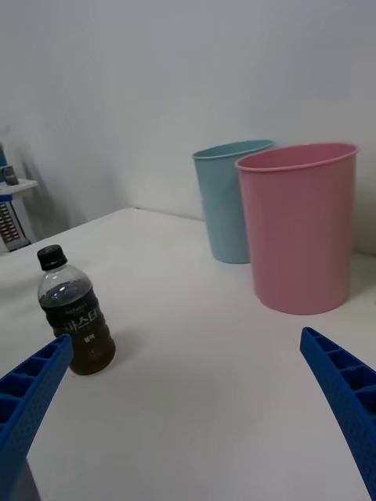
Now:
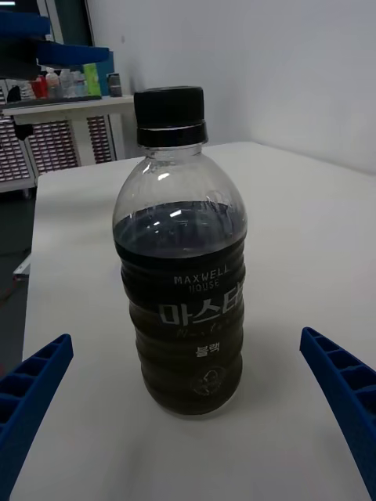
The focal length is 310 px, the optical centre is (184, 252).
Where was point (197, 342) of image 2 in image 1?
[83, 336]
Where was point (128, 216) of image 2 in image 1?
[44, 294]
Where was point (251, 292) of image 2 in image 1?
[124, 314]
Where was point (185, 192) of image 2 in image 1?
[63, 281]
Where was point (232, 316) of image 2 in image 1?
[96, 322]
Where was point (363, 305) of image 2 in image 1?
[179, 305]
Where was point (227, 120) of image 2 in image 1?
[111, 193]
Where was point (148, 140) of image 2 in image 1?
[45, 267]
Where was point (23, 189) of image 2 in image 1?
out of view
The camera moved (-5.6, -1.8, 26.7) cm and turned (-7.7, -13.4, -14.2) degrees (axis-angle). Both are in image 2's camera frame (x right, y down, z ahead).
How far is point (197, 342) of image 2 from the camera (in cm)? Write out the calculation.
In image 1: (83, 336)
Lens distortion: small
Corrected for the turn = (83, 336) rotated by (7.7, 13.4, 14.2) degrees = (148, 273)
Disparity in y = 273 - 342 = -69 px
Pixels from centre = 273 - 252 = 21 px
Depth = (focal length * move down - pixels from centre * move ahead) / disparity = (310 * (-1.8) - 21 * 26.7) / (-69) = (-558 - 560.7) / (-69) = -1118.7 / (-69) = 16.2 cm
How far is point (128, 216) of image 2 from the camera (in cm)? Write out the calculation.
In image 1: (44, 294)
Lens distortion: small
Corrected for the turn = (44, 294) rotated by (7.7, 13.4, 14.2) degrees = (123, 226)
Disparity in y = 226 - 216 = 10 px
Pixels from centre = 226 - 252 = -26 px
Depth = (focal length * move down - pixels from centre * move ahead) / disparity = (310 * (-1.8) - (-26) * 26.7) / 10 = (-558 - (-694.2)) / 10 = 136.2 / 10 = 13.6 cm
